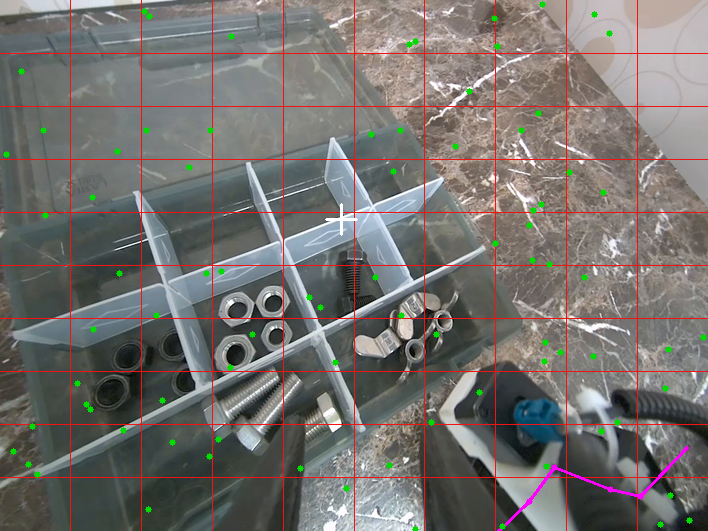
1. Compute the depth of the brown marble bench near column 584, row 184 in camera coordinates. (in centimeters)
37 centimeters.
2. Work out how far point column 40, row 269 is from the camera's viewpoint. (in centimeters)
20 centimeters.
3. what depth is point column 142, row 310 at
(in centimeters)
20 centimeters.
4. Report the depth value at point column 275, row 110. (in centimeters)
31 centimeters.
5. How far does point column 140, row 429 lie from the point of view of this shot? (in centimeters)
18 centimeters.
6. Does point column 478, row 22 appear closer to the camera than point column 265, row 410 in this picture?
No.
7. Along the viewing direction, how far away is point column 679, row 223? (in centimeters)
38 centimeters.
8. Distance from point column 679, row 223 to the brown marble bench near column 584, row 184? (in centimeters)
15 centimeters.
